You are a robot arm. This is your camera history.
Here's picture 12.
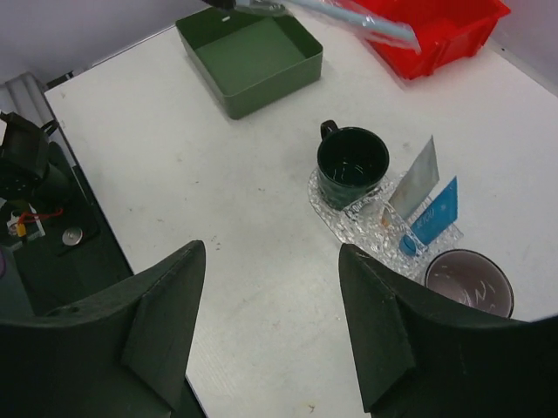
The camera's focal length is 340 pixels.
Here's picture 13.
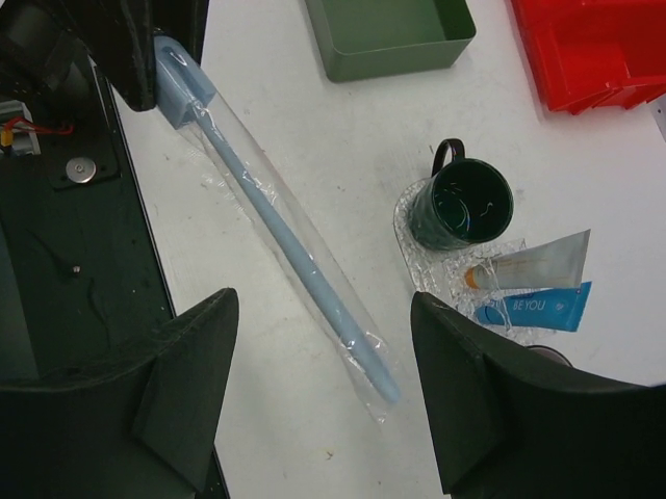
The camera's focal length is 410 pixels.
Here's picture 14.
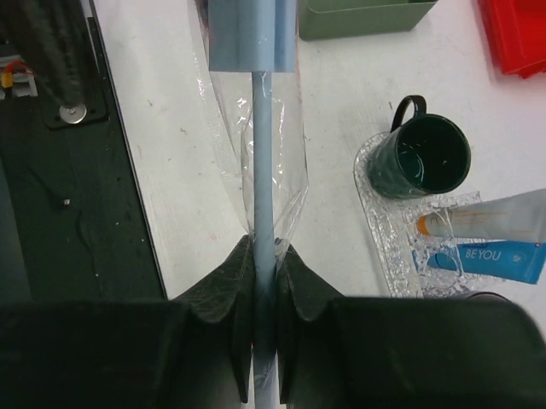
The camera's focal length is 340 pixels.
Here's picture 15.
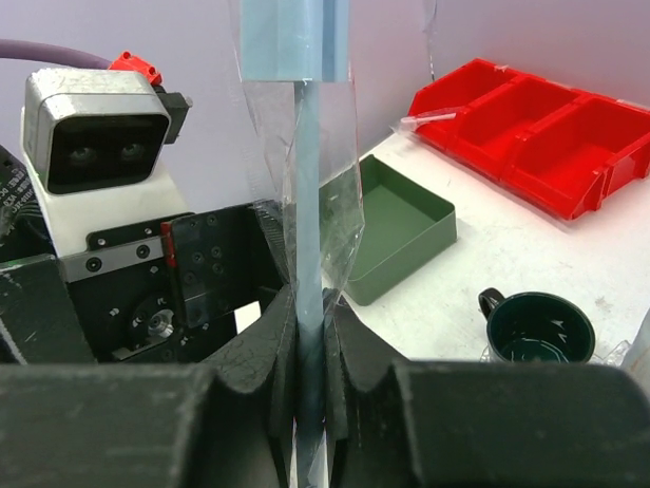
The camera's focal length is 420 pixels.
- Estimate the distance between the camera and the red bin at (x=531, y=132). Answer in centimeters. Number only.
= 58.8
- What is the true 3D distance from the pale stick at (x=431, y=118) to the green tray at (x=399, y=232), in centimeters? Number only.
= 24.2
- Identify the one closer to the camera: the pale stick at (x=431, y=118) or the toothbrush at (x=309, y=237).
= toothbrush
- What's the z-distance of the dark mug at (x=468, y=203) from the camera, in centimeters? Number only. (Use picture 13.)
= 47.8
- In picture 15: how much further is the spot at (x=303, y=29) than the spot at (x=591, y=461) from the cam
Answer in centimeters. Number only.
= 6.0
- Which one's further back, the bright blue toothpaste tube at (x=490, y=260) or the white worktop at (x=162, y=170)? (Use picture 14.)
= white worktop
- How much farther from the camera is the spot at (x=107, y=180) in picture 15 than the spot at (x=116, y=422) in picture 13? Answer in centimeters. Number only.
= 10.2
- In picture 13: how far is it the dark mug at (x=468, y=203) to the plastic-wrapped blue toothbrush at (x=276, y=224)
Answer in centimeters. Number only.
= 37.0
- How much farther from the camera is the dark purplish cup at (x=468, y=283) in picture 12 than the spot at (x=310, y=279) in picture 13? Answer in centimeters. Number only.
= 24.0
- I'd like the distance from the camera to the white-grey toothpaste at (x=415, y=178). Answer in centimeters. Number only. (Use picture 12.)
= 35.2
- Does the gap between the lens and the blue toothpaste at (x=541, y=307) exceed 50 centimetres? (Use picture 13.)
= No
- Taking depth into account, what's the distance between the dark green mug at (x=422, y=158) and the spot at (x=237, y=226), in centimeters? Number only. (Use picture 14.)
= 25.1
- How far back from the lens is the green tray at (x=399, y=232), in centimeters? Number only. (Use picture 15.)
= 63.9
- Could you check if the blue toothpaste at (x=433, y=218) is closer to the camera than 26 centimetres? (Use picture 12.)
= No
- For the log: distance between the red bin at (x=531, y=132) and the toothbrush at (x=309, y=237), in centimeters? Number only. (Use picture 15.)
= 58.8
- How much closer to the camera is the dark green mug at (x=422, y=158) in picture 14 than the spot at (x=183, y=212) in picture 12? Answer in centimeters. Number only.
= 7.8
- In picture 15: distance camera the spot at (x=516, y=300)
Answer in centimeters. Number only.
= 41.0
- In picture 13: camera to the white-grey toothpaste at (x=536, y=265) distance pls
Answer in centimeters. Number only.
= 36.1
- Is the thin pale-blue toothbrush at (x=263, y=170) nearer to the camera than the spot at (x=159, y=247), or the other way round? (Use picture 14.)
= thin pale-blue toothbrush at (x=263, y=170)
